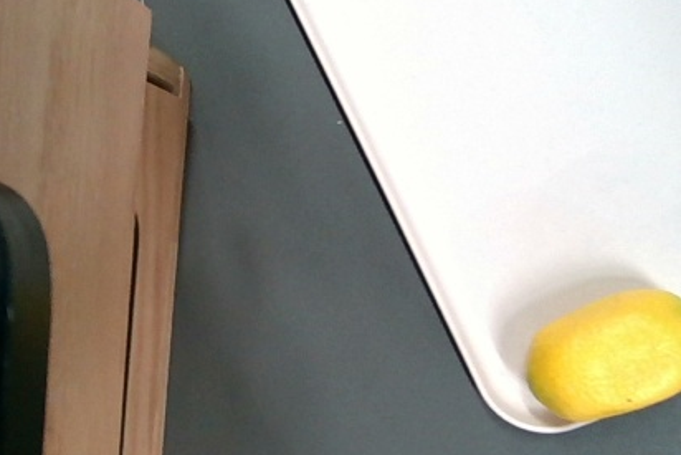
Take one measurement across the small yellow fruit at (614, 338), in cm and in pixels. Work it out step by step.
Physical size ≈ 5.1 cm
Opposite edges: (601, 298), (637, 407)
Size in pixels = sqrt((637 - 601)^2 + (407 - 298)^2) = 115 px
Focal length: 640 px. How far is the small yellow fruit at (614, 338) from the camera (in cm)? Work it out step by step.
Depth = focal length * physical size / size in pixels = 640 * 5.1 / 115 = 28.4 cm
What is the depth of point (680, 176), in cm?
31.6
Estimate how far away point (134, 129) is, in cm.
24.2
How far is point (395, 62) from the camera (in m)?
0.35
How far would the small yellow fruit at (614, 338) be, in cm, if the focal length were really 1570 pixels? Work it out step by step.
Depth = focal length * physical size / size in pixels = 1570 * 5.1 / 115 = 69.6 cm
